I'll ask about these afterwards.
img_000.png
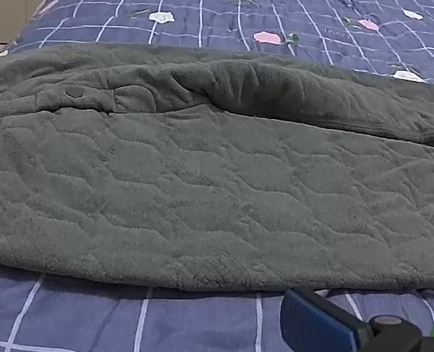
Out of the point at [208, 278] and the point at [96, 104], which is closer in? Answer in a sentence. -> The point at [208, 278] is the nearer one.
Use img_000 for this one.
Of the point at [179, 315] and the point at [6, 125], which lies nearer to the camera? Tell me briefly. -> The point at [179, 315], by the look of it.
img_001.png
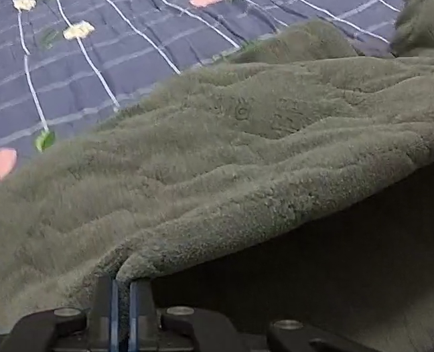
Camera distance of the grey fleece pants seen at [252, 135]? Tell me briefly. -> Roughly 9.5 inches.
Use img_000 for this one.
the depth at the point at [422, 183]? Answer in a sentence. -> Its depth is about 16.8 inches.
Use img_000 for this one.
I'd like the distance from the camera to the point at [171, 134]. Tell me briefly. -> 16.6 inches or so.
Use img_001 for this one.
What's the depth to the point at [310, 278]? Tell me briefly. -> About 8.4 inches.
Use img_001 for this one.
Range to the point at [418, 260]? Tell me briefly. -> 8.6 inches.
